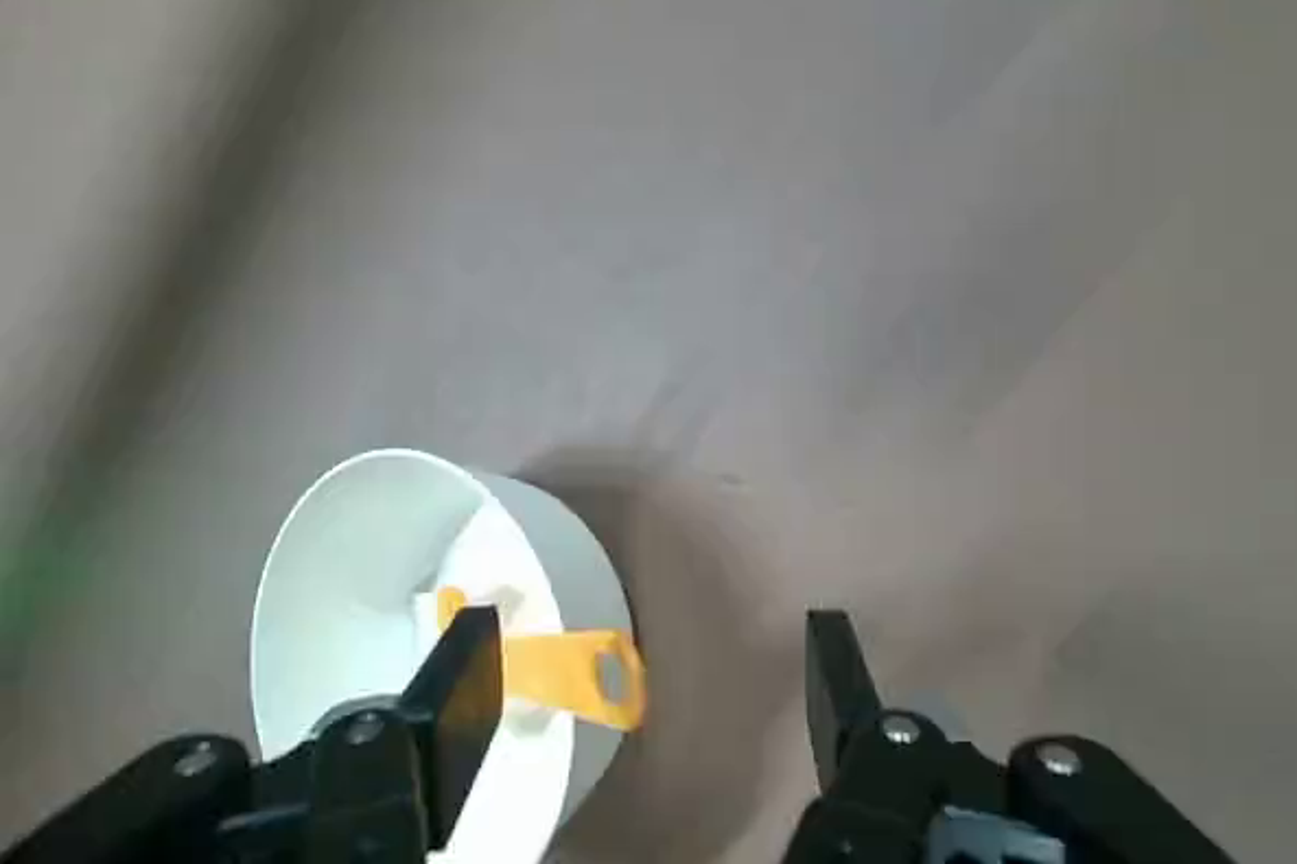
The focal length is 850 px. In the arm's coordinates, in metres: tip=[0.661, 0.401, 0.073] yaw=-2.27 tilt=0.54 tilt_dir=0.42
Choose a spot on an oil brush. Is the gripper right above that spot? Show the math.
Oil brush: at (547, 666)
Spot straight below the gripper: (800, 582)
Gap right in the image: about -0.042 m
Gap up in the image: about -0.014 m
Image right, in the arm's axes = (cos(yaw), sin(yaw)) = (cos(-2.27), sin(-2.27)) = (-0.644, -0.765)
Image up, in the arm's axes = (-sin(yaw), cos(yaw)) = (0.765, -0.644)
Move = gap right * image right + gap up * image up = -0.042 * (-0.644, -0.765) + (-0.014) * (0.765, -0.644) = (0.016, 0.041) m
Goal = tip + move = (0.661, 0.401) + (0.016, 0.041) = (0.677, 0.442) m
Length of the move = sqrt(0.016^2 + 0.041^2) = 0.044 m
Lined up (within 0.02 m)? 0.044 >= 0.02, so no
